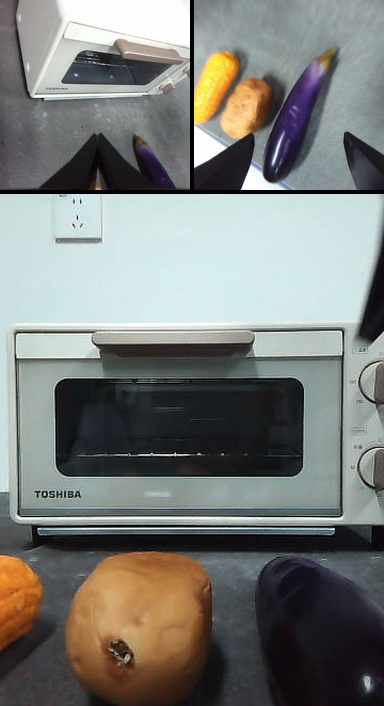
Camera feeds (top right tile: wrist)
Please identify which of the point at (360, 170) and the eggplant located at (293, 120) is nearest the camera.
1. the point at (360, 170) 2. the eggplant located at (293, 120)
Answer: 1. the point at (360, 170)
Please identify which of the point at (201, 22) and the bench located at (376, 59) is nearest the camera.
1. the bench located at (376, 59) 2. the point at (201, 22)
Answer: 1. the bench located at (376, 59)
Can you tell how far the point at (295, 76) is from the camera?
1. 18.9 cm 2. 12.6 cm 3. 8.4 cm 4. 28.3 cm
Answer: 4. 28.3 cm
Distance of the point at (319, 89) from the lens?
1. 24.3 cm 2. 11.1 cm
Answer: 1. 24.3 cm
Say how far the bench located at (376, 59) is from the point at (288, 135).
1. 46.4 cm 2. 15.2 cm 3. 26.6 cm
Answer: 2. 15.2 cm
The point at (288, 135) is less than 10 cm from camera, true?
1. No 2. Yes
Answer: 1. No
